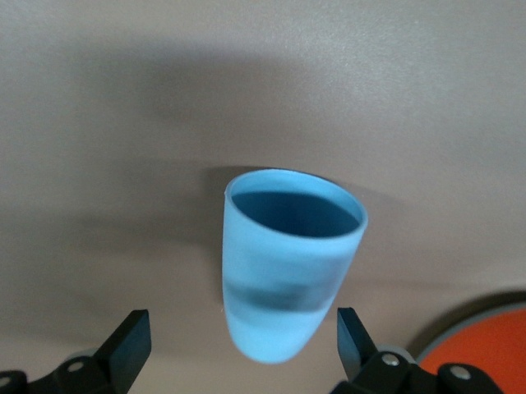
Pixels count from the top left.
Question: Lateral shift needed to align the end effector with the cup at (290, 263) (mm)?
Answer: Right 23 mm.

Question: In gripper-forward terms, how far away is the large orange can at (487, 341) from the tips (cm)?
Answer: 5.2 cm.

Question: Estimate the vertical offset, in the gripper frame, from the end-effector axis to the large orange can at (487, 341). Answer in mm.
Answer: Down 49 mm.

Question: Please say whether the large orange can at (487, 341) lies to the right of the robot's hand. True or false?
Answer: True.

